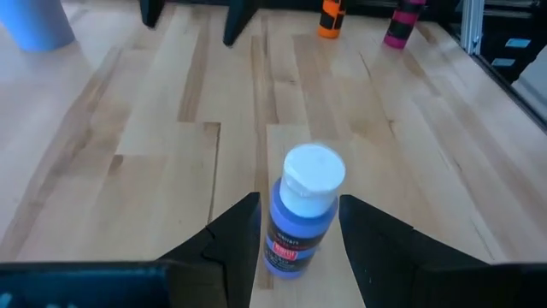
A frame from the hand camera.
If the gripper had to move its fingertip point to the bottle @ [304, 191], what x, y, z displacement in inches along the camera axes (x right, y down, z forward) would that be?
[0.1, -0.2, 0.2]
